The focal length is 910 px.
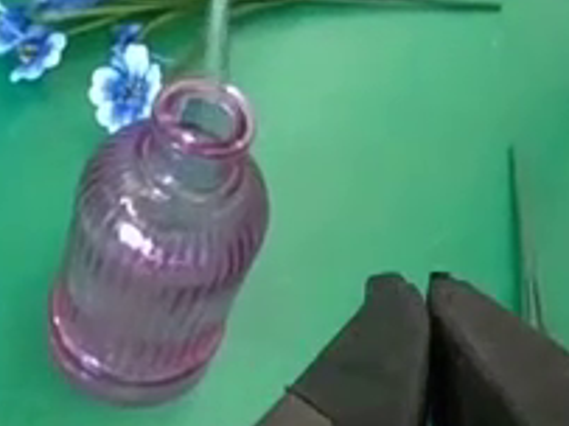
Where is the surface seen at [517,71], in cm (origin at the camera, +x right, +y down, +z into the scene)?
(13.6, -8.3, 51.8)

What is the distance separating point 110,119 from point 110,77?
1.7 cm

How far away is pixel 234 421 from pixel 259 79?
18.0 cm

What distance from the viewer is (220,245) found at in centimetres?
27.8

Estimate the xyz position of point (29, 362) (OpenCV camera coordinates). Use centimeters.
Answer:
(-9.1, 5.3, 33.5)

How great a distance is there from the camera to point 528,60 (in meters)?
0.526

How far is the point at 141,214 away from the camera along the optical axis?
270mm

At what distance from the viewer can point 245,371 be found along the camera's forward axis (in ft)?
1.174

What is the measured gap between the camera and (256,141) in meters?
0.428

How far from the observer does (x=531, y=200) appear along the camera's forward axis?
0.458m

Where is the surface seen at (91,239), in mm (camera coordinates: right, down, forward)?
(-58, 8, 281)

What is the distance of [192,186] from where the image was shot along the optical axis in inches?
10.45

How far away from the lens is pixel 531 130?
491 millimetres

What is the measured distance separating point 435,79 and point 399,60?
0.023 meters

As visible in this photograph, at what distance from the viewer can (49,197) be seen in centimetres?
37.7

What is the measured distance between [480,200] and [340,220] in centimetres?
8.0

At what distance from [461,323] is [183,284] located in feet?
0.646

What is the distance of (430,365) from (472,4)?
48.6cm
